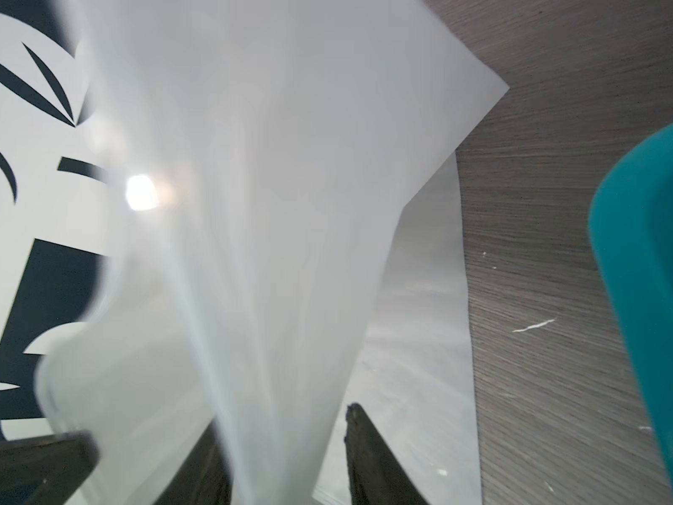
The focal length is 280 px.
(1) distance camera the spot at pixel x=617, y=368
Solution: I'd estimate 18.1 centimetres.
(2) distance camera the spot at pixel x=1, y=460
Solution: I'd estimate 9.0 centimetres.
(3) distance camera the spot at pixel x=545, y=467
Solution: I'd estimate 18.6 centimetres.
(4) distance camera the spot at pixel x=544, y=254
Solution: I'd estimate 21.6 centimetres.
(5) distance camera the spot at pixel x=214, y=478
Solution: I'd estimate 6.2 centimetres.
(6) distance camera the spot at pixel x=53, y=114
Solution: I'd estimate 33.9 centimetres.
